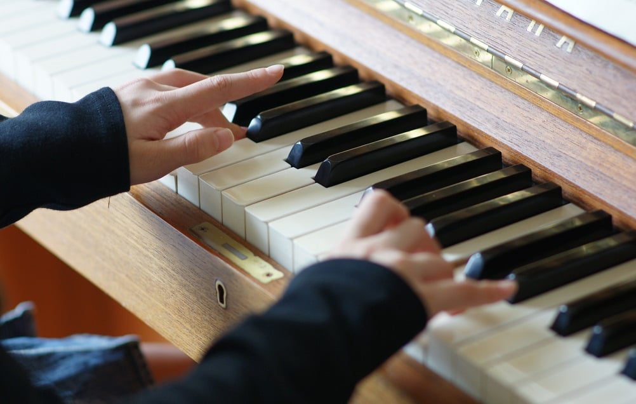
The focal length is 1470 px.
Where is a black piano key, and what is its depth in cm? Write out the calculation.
Position in the image: (538, 245)
Endpoints: (464, 273), (610, 218)
Size in the image = sqrt((610 - 464)^2 + (273 - 218)^2) = 156 px
Real size ≈ 8.4 cm
Depth = focal length * real size / size in the image = 1470 * 8.4 / 156 = 79.2 cm
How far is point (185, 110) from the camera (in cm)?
88.1
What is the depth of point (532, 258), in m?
0.790
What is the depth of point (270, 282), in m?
0.803
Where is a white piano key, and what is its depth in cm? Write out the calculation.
Position in the image: (331, 193)
Endpoints: (245, 226), (468, 143)
Size in the image = sqrt((468 - 245)^2 + (226 - 143)^2) = 238 px
Real size ≈ 13.6 cm
Depth = focal length * real size / size in the image = 1470 * 13.6 / 238 = 84.0 cm
